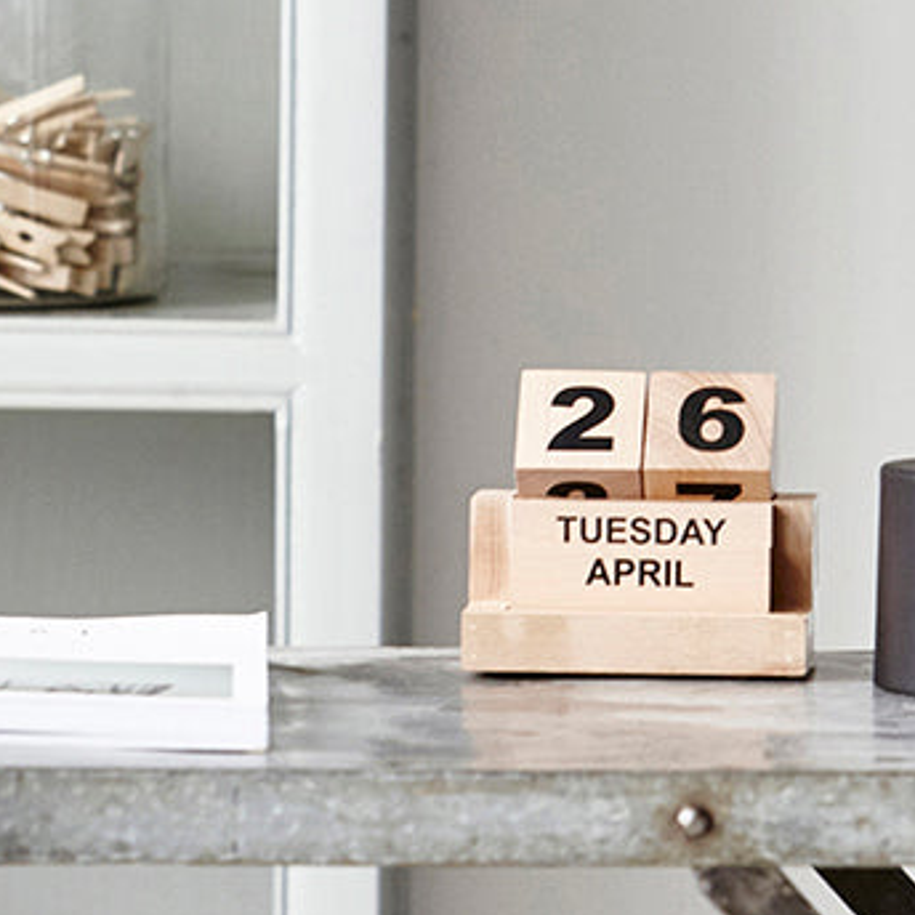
Can you tell if the spot at (690, 309) is closer to the camera than the wooden calendar block at (637, 626)?
1: No
2: Yes
1: No
depth check: the spot at (509, 192) beyond the wooden perpetual calendar?
1: Yes
2: No
1: Yes
From where this photo was taken, how far away is the spot at (815, 788)?
1: 1.1 ft
2: 1.7 ft
3: 4.2 ft
4: 2.7 ft
3: 4.2 ft
Give me the direct distance from the wooden perpetual calendar at (642, 533) to the wooden calendar block at (637, 626).
0.1 ft
Depth reading at the spot at (320, 809)?
1: 6.2 ft
2: 13.6 ft
3: 9.2 ft
4: 4.2 ft
4: 4.2 ft
How far would I have to move to get from the spot at (509, 192) to the spot at (690, 309) in a straight line?
1: 0.5 ft
2: 0.3 ft
2: 0.3 ft
